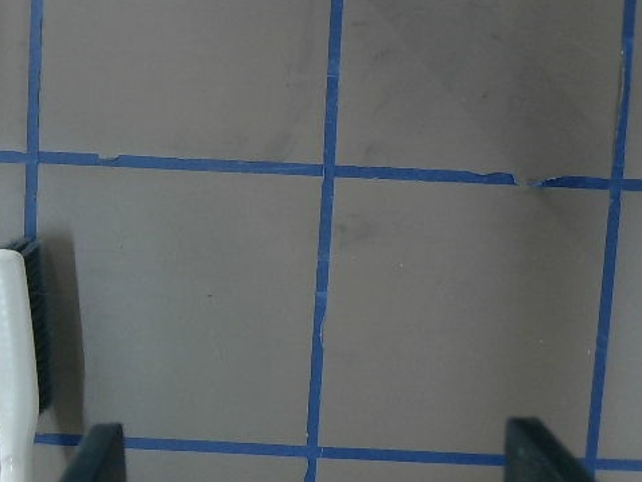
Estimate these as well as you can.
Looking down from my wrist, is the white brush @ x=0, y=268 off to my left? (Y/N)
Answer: Y
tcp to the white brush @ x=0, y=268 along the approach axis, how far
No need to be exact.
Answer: Looks like 30 cm.
